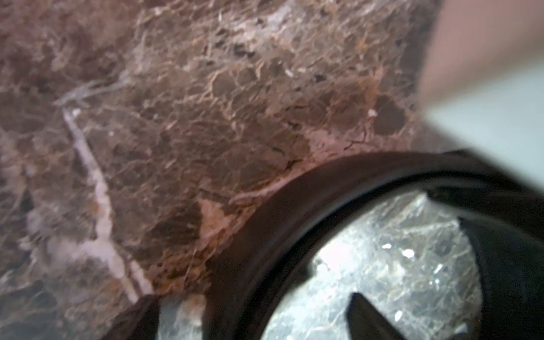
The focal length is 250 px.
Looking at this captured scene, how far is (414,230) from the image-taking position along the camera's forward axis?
0.124 meters

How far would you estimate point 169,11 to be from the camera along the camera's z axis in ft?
0.277

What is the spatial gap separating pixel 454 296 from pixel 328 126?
106 mm

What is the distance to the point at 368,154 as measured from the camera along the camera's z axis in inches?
4.38

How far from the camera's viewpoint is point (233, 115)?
0.094 m

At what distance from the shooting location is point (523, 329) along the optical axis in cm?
13.0

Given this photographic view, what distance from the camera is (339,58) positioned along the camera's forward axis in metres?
0.103

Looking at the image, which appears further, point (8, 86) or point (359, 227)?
point (359, 227)

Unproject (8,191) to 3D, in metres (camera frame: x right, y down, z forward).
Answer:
(-0.087, 0.007, 0.077)

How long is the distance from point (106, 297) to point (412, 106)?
0.142 meters

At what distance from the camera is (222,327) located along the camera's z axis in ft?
0.264

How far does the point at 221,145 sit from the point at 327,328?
0.090 m

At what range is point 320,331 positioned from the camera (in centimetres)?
11.7

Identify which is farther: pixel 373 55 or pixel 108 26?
pixel 373 55

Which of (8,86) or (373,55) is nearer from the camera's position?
(8,86)

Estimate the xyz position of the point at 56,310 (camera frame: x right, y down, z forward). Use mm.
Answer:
(-77, 47, 85)

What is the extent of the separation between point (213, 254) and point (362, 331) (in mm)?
57

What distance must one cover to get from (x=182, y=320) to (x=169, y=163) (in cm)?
5.8

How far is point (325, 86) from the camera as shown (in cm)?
10.3

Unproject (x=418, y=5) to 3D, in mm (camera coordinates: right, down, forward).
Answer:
(60, -65, 110)

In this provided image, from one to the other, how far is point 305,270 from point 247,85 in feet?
0.249
